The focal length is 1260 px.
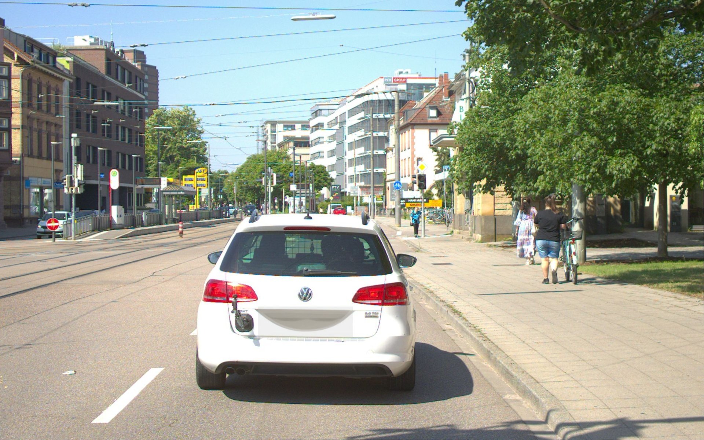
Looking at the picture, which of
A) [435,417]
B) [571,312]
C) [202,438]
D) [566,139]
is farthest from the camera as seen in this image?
[566,139]

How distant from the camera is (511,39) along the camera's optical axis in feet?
66.1

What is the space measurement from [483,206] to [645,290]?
33.3m

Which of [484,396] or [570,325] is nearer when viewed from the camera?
[484,396]

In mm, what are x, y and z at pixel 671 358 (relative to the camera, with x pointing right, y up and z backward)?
(2867, -1259, -11186)

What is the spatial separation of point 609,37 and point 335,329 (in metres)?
11.9

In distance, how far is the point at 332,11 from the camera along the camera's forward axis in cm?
4848

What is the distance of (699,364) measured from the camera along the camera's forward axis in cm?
1068

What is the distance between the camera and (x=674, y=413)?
28.2ft

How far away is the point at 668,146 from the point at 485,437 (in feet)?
69.4

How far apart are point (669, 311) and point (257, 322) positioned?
792 centimetres

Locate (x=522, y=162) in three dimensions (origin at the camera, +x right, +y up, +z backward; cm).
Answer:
(589, 180, -4282)

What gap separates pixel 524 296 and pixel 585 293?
37.9 inches

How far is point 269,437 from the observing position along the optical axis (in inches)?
327

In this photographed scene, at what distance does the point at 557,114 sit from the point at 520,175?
41.0 ft

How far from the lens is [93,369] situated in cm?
1149

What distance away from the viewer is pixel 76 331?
15120mm

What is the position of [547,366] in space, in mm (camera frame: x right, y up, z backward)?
(1726, -1307, -10979)

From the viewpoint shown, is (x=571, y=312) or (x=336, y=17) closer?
(x=571, y=312)

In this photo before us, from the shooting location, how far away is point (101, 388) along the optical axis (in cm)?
1020

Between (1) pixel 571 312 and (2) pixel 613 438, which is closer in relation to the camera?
(2) pixel 613 438

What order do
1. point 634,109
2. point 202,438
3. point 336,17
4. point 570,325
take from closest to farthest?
point 202,438
point 570,325
point 634,109
point 336,17

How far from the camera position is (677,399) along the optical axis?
9.19 metres
